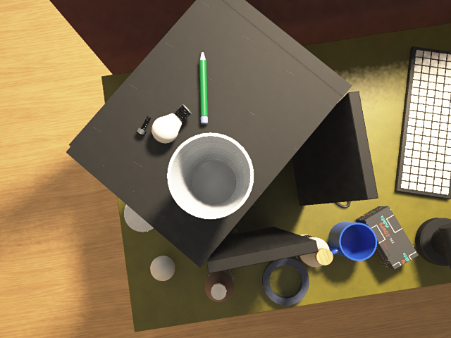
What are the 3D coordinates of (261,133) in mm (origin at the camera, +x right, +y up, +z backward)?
(44, 44, -545)

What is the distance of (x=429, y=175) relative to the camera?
3.436 ft

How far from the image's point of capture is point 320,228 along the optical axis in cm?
105.5

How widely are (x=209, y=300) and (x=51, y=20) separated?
1.38 metres

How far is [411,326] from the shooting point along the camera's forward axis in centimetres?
168.3

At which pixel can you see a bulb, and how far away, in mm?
(170, 125), 517 mm

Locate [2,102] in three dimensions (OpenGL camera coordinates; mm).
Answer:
(-897, 268, -1783)

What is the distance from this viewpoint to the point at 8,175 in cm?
175.4

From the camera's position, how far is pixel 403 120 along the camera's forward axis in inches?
42.05

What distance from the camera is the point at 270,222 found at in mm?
1057

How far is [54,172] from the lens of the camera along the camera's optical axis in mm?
1754

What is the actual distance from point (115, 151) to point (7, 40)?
5.101ft

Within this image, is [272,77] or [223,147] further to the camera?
[272,77]

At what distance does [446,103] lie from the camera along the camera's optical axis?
41.88 inches

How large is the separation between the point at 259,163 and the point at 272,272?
568 mm

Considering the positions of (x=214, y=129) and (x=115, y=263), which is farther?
(x=115, y=263)

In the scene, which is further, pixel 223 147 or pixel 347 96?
pixel 347 96

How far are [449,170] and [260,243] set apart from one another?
2.073 ft

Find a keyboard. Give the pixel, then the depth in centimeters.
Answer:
(426, 126), 105.9 centimeters
